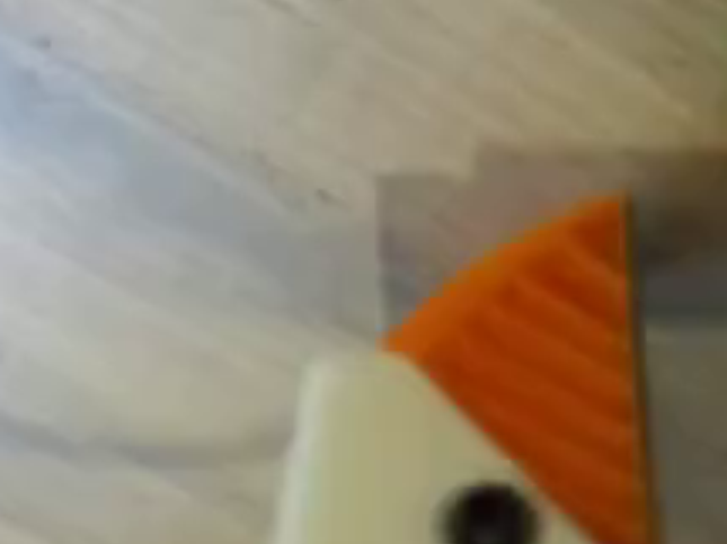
(1) For this image, is the tabletop seen at 18,89 less than 3.5 inches away from the camera?
Solution: no
(2) distance camera pixel 306,353
Solution: 8.5 inches
(3) What's the camera depth reading for pixel 153,150?
Solution: 8.0 inches
(4) Find the depth of pixel 1,96.
Solution: 8.0 inches
